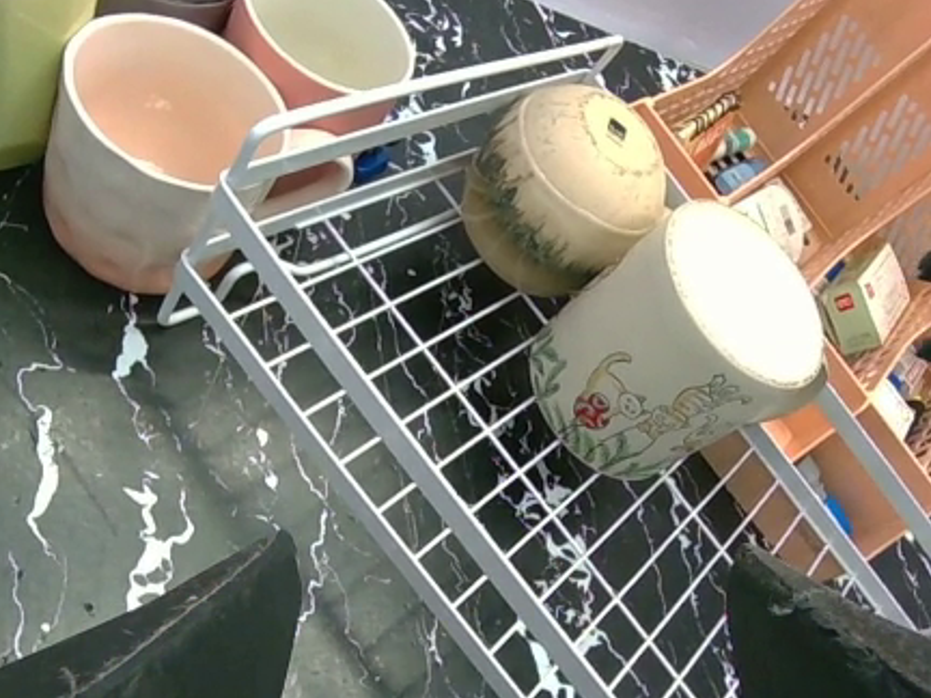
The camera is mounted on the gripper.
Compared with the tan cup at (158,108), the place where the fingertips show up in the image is lower.
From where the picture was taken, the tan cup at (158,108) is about 36.5 cm away.
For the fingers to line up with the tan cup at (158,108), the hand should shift 15.7 cm left.
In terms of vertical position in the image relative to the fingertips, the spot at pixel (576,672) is further down.
